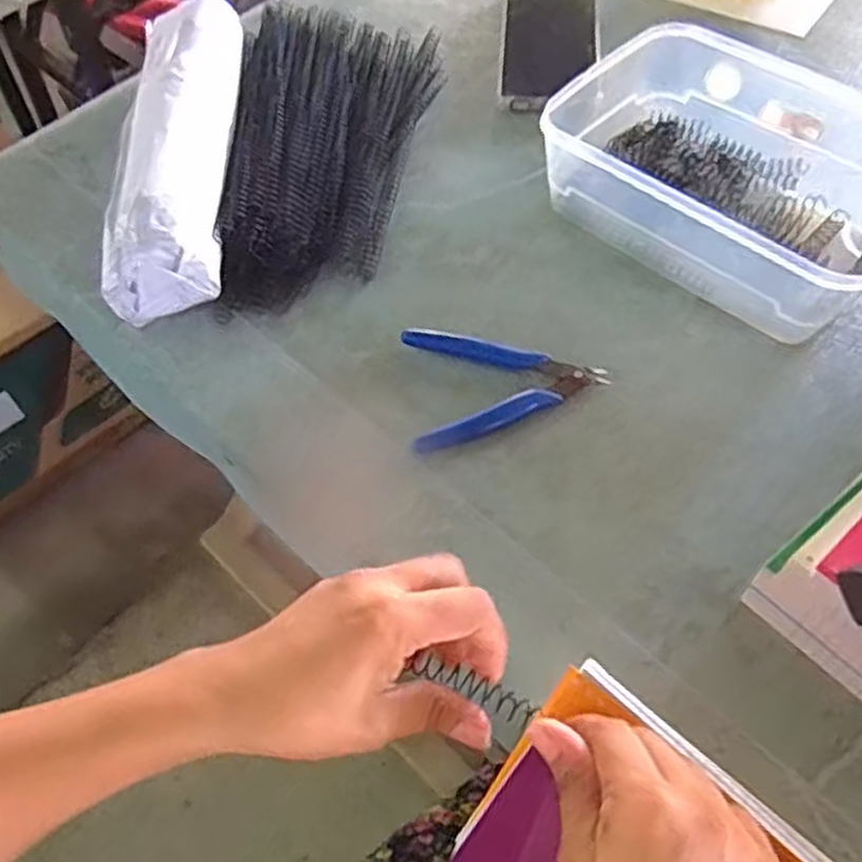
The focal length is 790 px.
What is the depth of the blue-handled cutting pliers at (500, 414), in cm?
48.4
